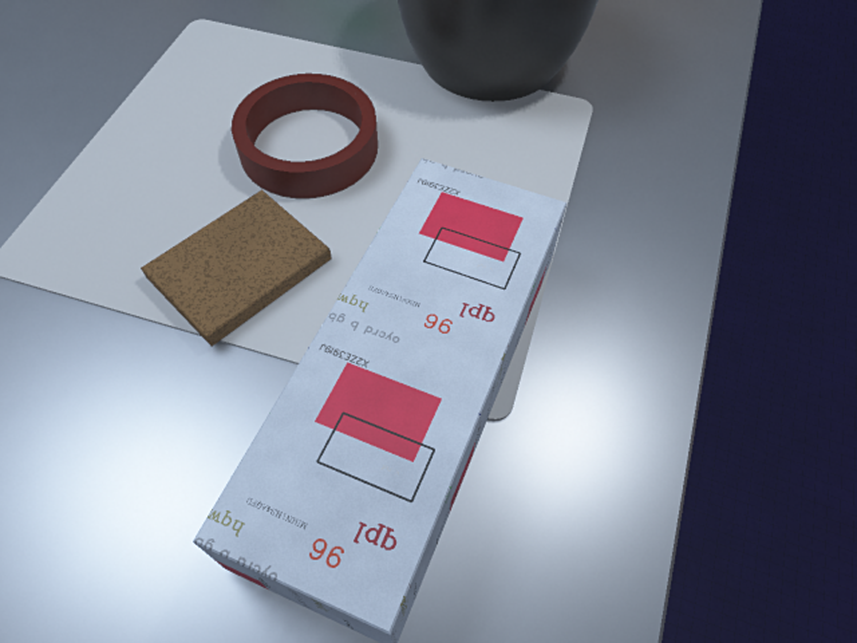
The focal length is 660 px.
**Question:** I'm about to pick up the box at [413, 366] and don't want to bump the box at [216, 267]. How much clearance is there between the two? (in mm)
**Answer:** 37 millimetres.

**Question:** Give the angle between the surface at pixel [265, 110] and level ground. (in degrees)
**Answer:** 90°.

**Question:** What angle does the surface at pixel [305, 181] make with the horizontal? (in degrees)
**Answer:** 90°.

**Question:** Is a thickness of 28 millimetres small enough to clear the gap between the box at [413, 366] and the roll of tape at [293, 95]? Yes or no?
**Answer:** Yes.

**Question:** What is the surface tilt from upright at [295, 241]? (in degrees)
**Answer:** 90°.

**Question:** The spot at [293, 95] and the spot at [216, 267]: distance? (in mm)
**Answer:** 150 millimetres.

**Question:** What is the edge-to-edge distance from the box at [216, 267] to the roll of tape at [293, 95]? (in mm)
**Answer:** 8 millimetres.

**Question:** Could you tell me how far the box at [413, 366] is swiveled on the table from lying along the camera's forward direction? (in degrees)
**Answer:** 22°.

